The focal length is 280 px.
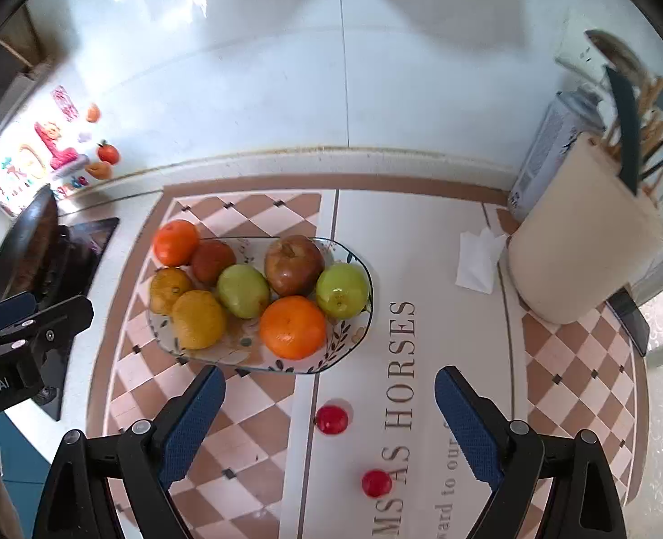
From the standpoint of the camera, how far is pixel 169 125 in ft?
1.114

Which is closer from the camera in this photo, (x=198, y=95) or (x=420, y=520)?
(x=420, y=520)

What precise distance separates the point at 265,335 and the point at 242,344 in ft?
0.178

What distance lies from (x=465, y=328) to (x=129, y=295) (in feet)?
1.508

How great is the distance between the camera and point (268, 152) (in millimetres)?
396

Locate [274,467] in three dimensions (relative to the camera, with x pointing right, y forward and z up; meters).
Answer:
(-0.057, 0.226, -0.198)

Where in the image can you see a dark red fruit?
[212, 261]

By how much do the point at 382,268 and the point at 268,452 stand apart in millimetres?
246

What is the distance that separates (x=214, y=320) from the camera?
0.848ft

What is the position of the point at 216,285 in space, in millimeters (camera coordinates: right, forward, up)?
(-131, 299, -17)

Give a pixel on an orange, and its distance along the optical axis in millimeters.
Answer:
(293,327), 244 millimeters

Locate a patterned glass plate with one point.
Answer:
(354, 341)

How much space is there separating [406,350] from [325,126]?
1.015ft

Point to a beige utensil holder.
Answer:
(584, 264)

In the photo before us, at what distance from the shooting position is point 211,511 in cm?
19.6

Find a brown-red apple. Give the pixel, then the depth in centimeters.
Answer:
[293,264], 27.0 centimeters

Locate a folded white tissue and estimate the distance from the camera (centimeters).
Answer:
[477, 259], 31.1 centimeters

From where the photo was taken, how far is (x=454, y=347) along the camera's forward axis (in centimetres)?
27.8

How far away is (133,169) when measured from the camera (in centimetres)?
41.3

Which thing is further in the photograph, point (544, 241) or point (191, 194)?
point (191, 194)

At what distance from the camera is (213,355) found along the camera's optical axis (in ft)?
0.881

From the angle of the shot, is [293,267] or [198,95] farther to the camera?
[198,95]

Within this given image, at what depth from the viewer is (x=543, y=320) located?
0.923ft
